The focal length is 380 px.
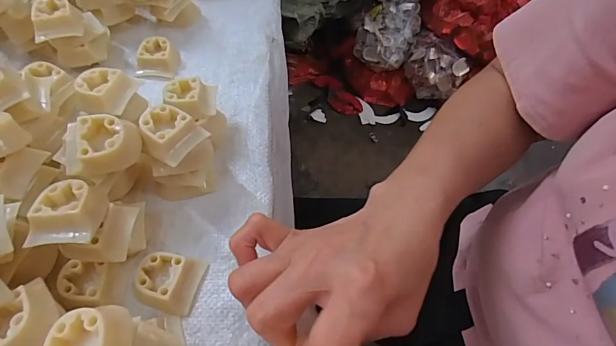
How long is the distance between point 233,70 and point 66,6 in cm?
15.2

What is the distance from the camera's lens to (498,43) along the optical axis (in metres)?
0.300

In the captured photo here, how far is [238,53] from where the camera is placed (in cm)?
39.5

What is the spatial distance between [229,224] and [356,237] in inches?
4.93

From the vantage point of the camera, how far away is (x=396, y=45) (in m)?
1.195

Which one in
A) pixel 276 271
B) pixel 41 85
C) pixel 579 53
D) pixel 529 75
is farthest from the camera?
pixel 41 85

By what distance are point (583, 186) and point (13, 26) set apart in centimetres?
47.3

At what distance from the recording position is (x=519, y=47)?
27.8 centimetres

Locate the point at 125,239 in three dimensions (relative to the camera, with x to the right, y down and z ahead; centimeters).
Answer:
(-12.1, 4.4, 25.2)

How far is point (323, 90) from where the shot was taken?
134.6 cm

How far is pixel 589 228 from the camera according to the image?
0.692ft

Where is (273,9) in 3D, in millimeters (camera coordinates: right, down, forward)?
(-40, -193, 447)

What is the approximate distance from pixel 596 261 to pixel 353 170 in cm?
98.0

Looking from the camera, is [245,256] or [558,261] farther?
[558,261]

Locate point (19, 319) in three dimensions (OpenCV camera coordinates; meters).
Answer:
(-0.150, 0.076, 0.197)

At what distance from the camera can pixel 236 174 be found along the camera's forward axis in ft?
1.042

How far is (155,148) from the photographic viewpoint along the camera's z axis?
26.4 centimetres

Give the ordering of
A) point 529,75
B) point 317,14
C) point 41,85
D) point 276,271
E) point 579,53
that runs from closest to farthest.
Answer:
point 276,271, point 579,53, point 529,75, point 41,85, point 317,14

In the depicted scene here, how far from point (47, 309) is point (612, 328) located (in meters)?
0.300

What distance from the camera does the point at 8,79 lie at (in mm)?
268

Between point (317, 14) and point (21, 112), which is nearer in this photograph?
point (21, 112)

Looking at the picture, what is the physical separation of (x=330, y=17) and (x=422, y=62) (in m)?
0.343

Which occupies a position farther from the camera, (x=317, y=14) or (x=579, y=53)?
(x=317, y=14)
